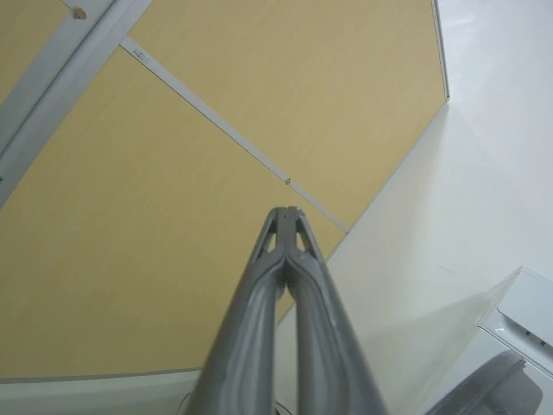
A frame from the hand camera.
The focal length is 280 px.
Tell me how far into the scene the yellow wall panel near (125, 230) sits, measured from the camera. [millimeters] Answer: 567 mm
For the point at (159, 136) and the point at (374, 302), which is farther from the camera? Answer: the point at (374, 302)
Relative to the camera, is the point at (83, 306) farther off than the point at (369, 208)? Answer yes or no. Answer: no
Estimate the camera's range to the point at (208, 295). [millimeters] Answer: 797 mm
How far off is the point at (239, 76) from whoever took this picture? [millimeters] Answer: 550 mm
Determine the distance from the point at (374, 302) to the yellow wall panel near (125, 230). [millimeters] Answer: 843 mm
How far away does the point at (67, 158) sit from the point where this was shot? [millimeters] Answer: 453 mm
